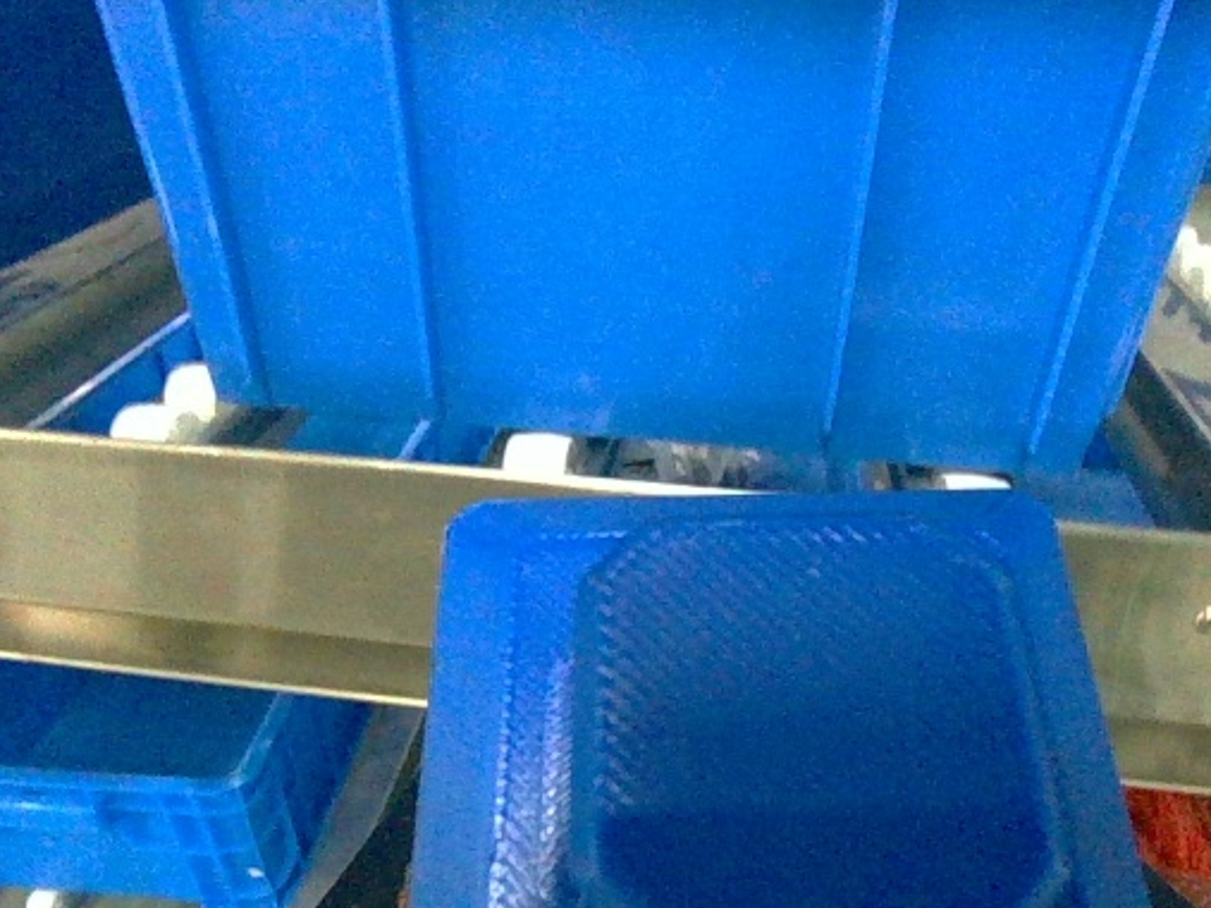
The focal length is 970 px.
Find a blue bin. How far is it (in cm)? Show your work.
Position in the image: (760, 825)
Opposite edges: (423, 790), (1119, 790)
Span in the image = 1119 - 423 = 696 px
Actual span ≈ 4.5 cm
Depth = focal length × actual span / span in the image = 970 × 4.5 / 696 = 6.3 cm
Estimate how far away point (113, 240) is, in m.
0.45
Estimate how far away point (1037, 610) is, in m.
0.07
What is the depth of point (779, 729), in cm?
6.3
